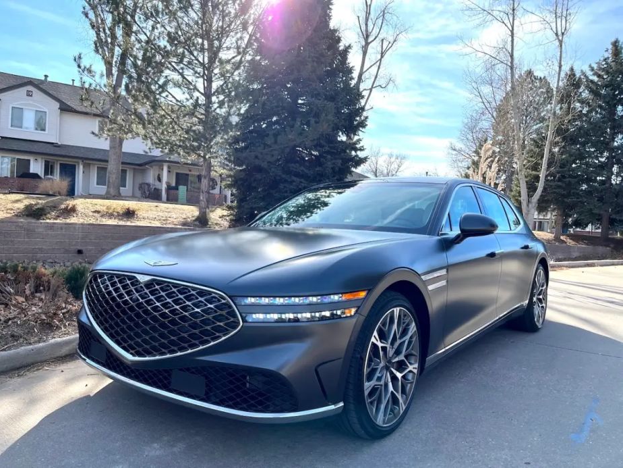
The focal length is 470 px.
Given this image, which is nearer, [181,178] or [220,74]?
[220,74]

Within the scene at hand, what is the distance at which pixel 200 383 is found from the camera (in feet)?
7.62

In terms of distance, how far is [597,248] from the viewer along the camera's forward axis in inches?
900

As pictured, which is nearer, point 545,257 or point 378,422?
point 378,422

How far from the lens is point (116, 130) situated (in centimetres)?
1200

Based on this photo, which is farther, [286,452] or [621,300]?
[621,300]

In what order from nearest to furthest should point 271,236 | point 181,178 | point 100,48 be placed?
point 271,236 → point 100,48 → point 181,178

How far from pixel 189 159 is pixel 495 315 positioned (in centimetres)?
953

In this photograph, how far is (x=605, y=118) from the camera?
955 inches

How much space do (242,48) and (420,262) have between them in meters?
9.98

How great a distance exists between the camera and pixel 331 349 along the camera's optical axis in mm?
2346

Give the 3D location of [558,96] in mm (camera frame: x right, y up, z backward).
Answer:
(10680, 5916, -20242)

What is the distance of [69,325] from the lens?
14.1 feet

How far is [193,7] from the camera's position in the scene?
10.8 meters

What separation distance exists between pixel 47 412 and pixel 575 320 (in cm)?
626

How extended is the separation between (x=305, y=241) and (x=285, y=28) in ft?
34.5

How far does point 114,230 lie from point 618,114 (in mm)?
25455

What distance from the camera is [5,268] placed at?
4990 millimetres

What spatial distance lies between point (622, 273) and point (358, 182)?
501 inches

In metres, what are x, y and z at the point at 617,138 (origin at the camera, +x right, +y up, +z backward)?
(15.77, 4.89, -24.10)

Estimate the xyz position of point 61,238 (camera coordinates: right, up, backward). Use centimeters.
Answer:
(-461, -7, -864)

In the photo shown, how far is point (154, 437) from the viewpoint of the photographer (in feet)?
8.80

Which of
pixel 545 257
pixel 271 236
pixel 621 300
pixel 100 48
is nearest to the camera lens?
pixel 271 236
